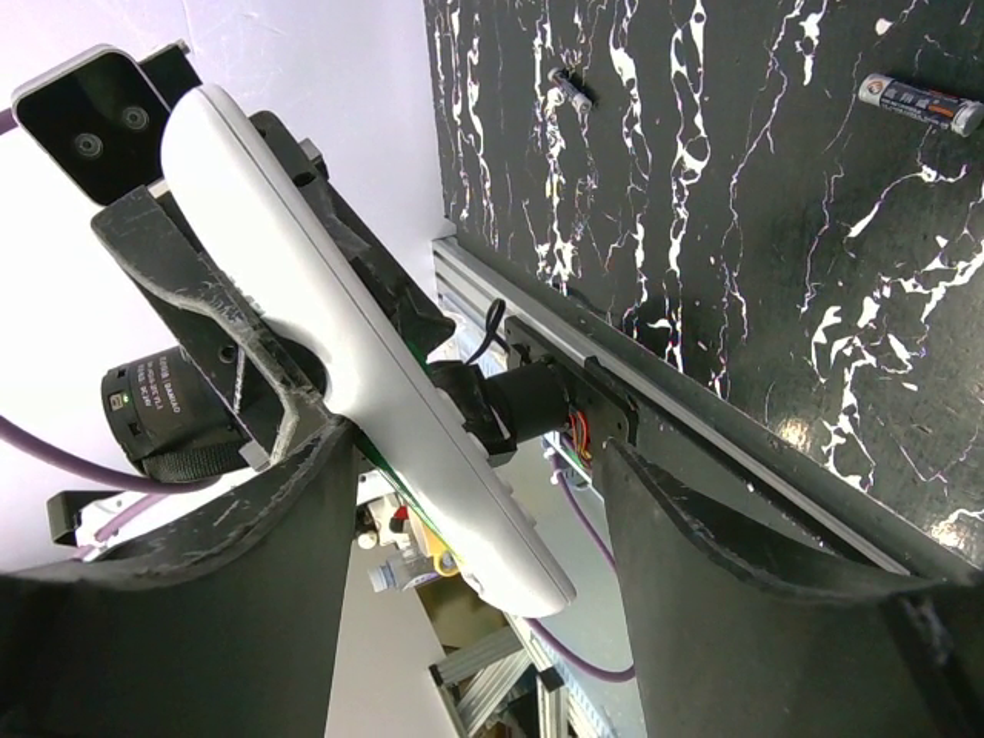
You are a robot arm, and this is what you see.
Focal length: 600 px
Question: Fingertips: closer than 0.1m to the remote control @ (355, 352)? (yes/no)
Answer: Yes.

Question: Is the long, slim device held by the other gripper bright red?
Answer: No, the long, slim device is white.

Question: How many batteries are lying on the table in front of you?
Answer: There are two batteries lying on the table.

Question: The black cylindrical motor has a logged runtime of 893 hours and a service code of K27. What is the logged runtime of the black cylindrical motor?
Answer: The motor's logged runtime is 893 hours.

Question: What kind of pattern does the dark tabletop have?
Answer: Marbled

